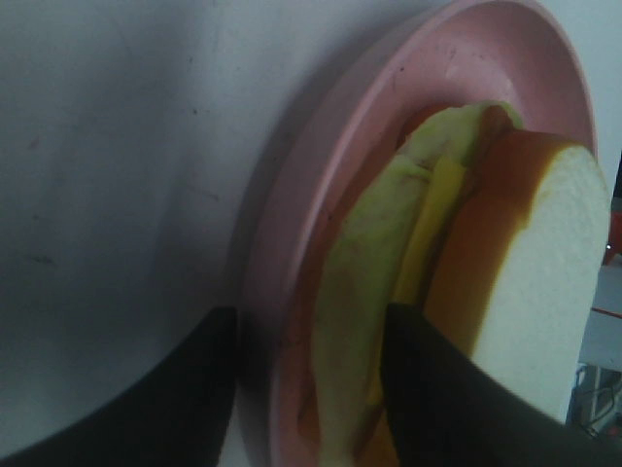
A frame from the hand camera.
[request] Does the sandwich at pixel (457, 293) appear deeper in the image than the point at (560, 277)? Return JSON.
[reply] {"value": false}
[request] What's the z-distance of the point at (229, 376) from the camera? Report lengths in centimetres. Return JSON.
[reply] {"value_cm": 10.9}
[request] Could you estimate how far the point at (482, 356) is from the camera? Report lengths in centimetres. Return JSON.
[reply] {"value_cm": 14.3}
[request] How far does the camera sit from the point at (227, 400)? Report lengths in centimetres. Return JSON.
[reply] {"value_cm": 10.8}
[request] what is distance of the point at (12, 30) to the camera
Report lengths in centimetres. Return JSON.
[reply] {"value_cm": 9.6}
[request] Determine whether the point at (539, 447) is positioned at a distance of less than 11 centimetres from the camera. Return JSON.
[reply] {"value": true}
